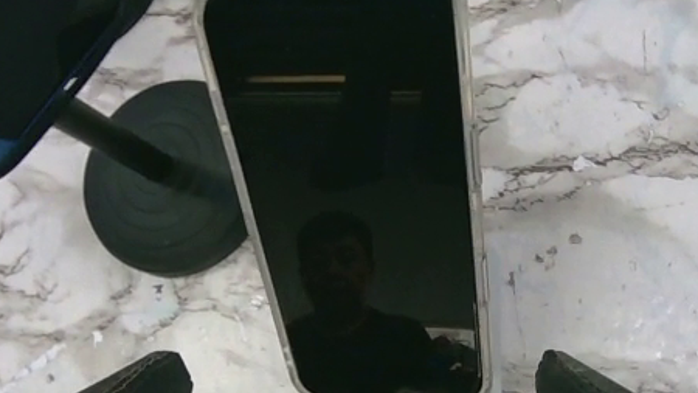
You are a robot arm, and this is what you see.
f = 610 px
How far must the arm move sideways so the gripper is aligned with the stand located at (162, 202)?
11.2 cm to the left
What's the fingertip-to-target distance if the target is the black phone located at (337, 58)?
8.4 cm
How far does the arm still need to advance before the fingertips are even with the stand located at (162, 202)?
16.6 cm
